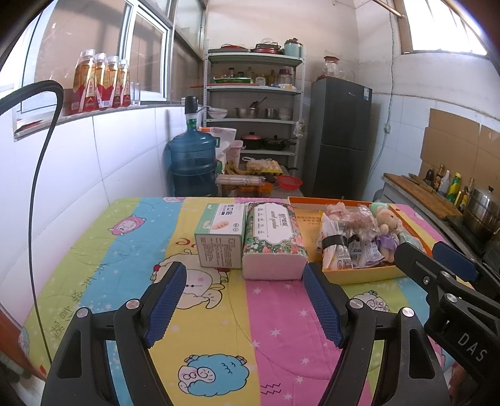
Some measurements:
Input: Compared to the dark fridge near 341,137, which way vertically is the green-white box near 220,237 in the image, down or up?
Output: down
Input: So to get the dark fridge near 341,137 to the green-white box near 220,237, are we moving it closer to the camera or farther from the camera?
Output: closer
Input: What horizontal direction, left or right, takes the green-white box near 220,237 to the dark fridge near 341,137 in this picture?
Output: right
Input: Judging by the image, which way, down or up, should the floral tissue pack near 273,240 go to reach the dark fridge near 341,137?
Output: up
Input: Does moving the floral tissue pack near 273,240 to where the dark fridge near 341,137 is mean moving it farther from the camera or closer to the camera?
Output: farther
